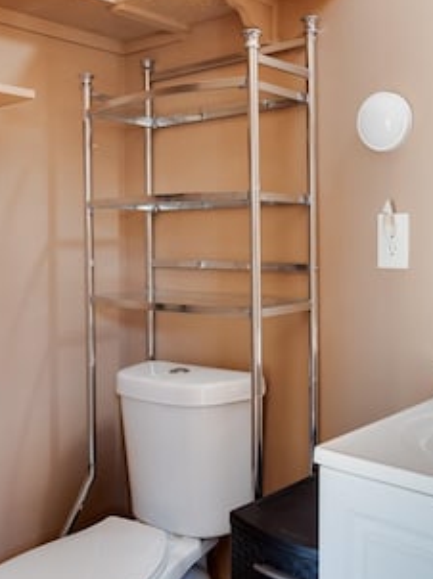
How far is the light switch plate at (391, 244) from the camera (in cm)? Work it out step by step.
Opposite edges: (394, 212), (393, 269)
Actual size ≈ 13.7 cm
Size in pixels = √((394 − 393)² + (269 − 212)²) = 57 px
Focal length ≈ 670 px
Depth = focal length × actual size ÷ size in pixels = 670 × 13.7 ÷ 57 = 161.0 cm
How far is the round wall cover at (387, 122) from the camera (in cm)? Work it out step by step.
Opposite edges: (384, 91), (384, 152)
Actual size ≈ 14.6 cm
Size in pixels = 152 − 91 = 61 px
Depth = focal length × actual size ÷ size in pixels = 670 × 14.6 ÷ 61 = 160.4 cm
